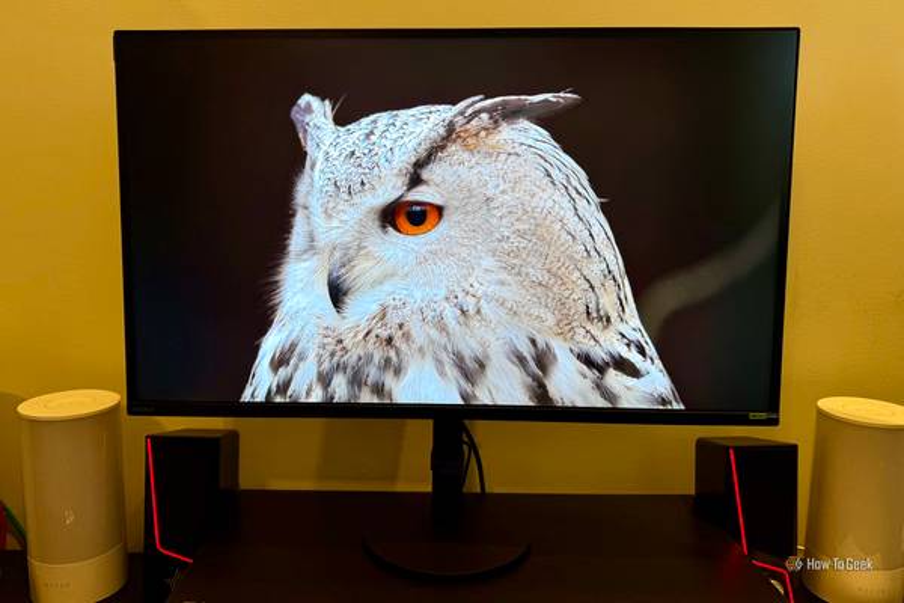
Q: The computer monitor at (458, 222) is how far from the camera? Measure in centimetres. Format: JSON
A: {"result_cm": 84.0}
